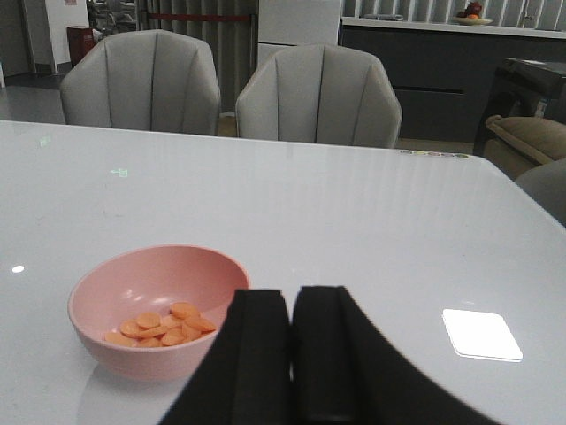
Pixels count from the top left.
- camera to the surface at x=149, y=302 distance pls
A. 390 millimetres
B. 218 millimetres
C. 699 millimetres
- A.
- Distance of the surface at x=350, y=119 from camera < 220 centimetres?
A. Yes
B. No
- A.
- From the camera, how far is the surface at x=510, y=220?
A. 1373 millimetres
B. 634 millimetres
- B.
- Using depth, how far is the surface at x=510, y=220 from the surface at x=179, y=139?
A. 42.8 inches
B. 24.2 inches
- B.
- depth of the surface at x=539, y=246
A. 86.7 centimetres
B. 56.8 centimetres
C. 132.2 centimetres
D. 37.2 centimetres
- B.
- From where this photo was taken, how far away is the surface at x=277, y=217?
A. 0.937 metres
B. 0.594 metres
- B.
